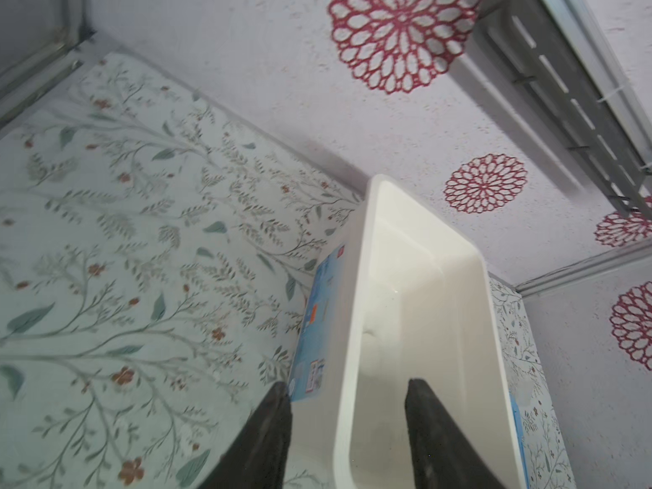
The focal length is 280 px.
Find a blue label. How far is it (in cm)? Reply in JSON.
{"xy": [310, 353], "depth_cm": 31.9}
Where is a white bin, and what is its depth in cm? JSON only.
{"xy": [399, 311], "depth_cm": 52.9}
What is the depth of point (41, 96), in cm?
34.4
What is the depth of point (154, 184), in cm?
36.6
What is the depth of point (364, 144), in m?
0.568
